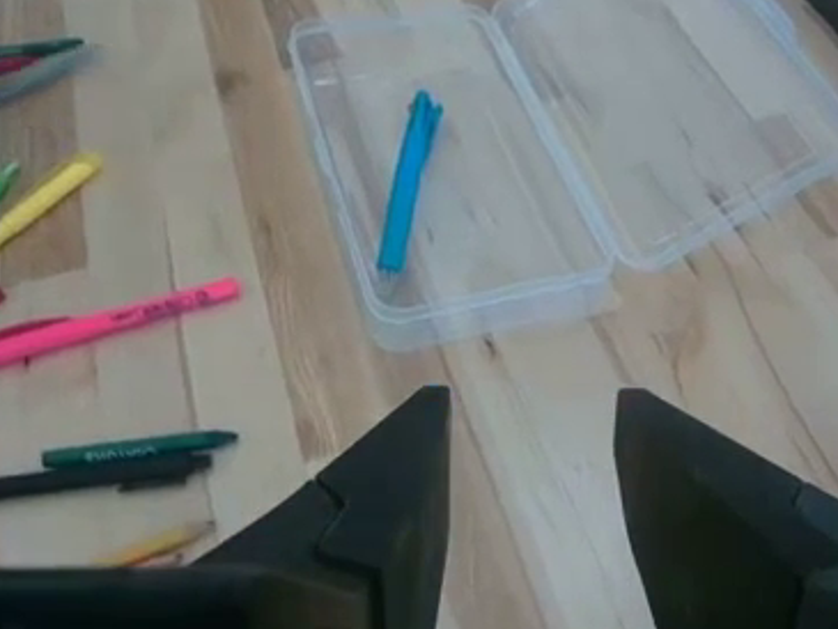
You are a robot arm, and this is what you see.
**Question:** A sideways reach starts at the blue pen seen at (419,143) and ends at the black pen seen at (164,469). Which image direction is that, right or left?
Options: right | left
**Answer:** left

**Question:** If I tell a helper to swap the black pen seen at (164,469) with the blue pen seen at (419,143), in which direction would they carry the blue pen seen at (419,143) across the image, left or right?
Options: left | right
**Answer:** left

